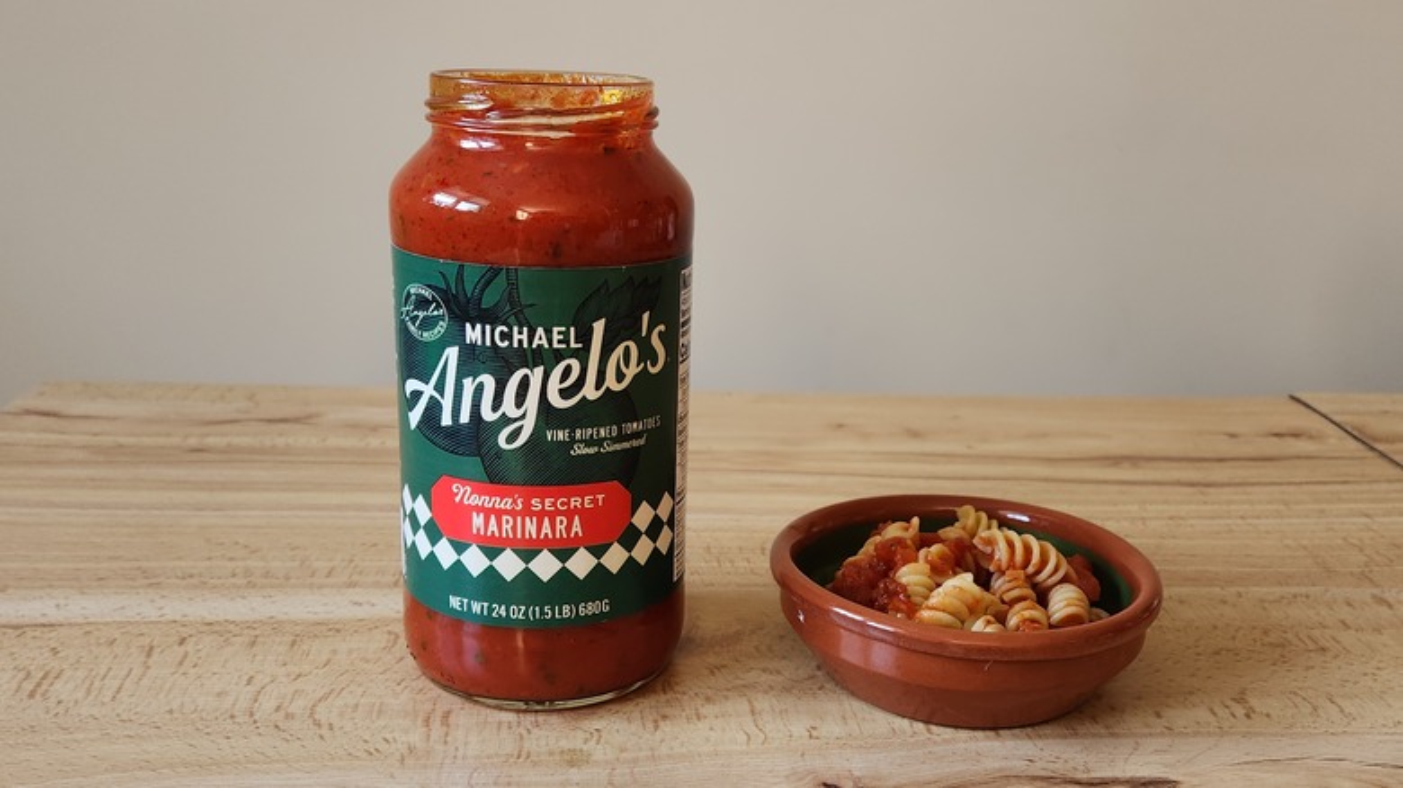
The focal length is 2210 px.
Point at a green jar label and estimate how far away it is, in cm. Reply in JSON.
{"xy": [542, 436], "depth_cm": 61.1}
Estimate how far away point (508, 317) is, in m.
0.602
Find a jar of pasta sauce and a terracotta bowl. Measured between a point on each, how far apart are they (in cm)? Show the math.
Jar of pasta sauce: at (542, 389), depth ≈ 60.8 cm
Terracotta bowl: at (957, 653), depth ≈ 60.6 cm
Offset in the image plane ≈ 13.5 cm
Depth offset = 60.8 − 60.6 = 0.2 cm
Distance = √(offset in the image plane² + depth offset²) = √(13.5² + 0.2²) = 13.5 cm
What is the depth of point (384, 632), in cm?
69.2
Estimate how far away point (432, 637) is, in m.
0.639
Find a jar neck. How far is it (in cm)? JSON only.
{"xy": [540, 103], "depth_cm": 61.5}
